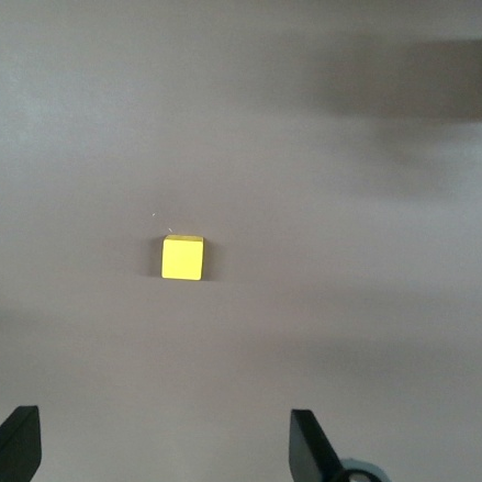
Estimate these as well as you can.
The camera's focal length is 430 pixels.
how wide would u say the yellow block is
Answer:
roughly 0.05m
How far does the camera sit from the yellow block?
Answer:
roughly 0.53m
